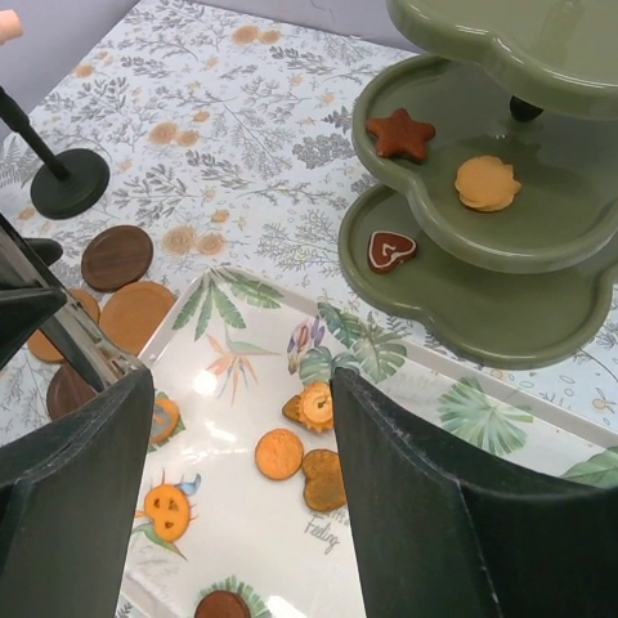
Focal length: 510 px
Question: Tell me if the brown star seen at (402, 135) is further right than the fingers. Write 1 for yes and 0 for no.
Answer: 1

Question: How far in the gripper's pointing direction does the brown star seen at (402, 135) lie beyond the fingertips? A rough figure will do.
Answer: 26 centimeters

